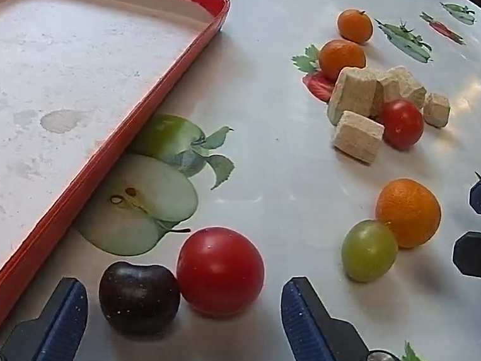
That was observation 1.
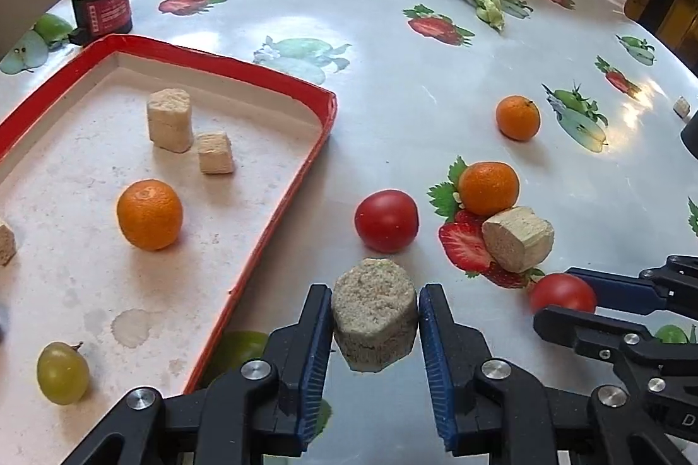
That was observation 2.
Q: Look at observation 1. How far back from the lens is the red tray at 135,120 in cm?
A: 18.1 cm
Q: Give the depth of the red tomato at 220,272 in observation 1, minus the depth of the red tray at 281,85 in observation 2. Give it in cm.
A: -10.9 cm
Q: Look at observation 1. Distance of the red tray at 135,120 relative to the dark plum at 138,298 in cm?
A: 8.9 cm
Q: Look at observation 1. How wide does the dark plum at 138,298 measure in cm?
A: 2.7 cm
